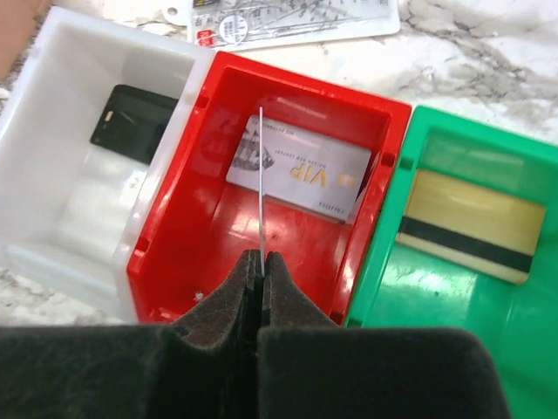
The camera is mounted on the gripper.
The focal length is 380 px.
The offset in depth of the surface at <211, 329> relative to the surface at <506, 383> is -15.6 cm.
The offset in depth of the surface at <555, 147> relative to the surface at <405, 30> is -10.2 cm.
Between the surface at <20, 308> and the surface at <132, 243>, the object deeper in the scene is the surface at <20, 308>.
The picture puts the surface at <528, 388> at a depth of 21.3 cm.
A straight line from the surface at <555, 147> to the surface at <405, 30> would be 15.6 cm long.
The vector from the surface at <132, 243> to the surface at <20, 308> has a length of 16.0 cm.
